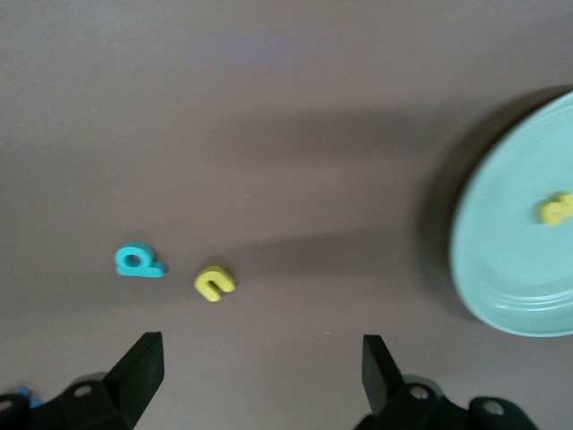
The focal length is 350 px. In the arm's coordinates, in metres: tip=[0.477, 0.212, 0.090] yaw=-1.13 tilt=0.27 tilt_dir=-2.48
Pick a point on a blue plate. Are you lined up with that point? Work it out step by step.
Blue plate: pixel (510, 257)
Spot straight below the gripper: (264, 247)
Gap right in the picture ≈ 0.194 m
Gap up in the picture ≈ -0.015 m
Picture right, in the arm's axes = (cos(yaw), sin(yaw)) = (cos(-1.13), sin(-1.13)) = (0.427, -0.904)
Picture up, in the arm's axes = (-sin(yaw), cos(yaw)) = (0.904, 0.427)
Move = gap right × picture right + gap up × picture up = 0.194 × (0.427, -0.904) + (-0.015) × (0.904, 0.427) = (0.069, -0.182) m
New position = tip + move = (0.477, 0.212) + (0.069, -0.182) = (0.546, 0.030) m
Distance to move = √(0.069² + (-0.182)²) = 0.195 m
Lined up (within 0.02 m)? 0.195 ≥ 0.02, so no
